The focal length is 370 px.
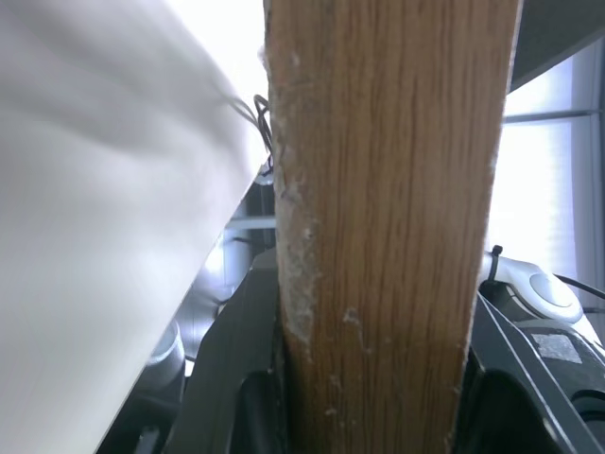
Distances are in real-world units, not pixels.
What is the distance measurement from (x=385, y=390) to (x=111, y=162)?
0.143 metres

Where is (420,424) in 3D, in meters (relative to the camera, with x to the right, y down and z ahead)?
(0.020, 0.033, 0.062)

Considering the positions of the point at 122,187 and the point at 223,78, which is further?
the point at 223,78

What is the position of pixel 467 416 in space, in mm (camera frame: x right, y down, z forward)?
(28, 32, 63)

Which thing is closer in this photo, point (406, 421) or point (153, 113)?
point (406, 421)

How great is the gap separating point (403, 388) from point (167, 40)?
0.661 ft

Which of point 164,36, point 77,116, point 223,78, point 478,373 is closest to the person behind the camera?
point 478,373

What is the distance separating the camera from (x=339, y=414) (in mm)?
61

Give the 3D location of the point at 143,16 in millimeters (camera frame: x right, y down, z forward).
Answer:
(-75, -100, 173)

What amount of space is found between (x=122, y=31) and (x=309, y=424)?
0.172 m

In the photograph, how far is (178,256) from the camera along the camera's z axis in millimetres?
207

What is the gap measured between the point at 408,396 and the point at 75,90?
145 mm

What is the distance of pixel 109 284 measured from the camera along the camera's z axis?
156 mm

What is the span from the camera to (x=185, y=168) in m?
0.213

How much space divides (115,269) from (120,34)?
101 millimetres

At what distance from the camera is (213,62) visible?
245mm

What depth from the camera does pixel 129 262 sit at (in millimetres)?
168

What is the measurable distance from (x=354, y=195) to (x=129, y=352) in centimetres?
15.3

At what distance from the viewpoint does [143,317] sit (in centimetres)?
17.7

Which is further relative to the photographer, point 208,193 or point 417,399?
point 208,193

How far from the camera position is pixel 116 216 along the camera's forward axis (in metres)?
0.159

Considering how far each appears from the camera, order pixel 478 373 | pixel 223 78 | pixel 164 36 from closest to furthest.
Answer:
pixel 478 373 < pixel 164 36 < pixel 223 78

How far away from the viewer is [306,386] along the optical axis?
6.1 cm
